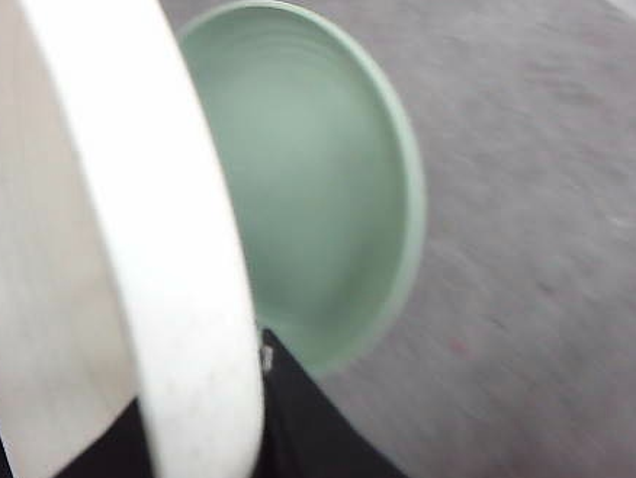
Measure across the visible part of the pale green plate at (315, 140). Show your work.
True size ~ 17.2 cm
Edges: (273, 2), (369, 345)
Size in pixels = sqrt((369 - 273)**2 + (345 - 2)**2) = 356 px
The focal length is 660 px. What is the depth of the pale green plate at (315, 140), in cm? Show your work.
Depth = focal length * true size / size in pixels = 660 * 17.2 / 356 = 31.9 cm
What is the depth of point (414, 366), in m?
0.416
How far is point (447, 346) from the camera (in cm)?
42.8
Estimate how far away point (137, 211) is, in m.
0.073
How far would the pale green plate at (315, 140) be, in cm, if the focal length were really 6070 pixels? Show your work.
Depth = focal length * true size / size in pixels = 6070 * 17.2 / 356 = 293.3 cm
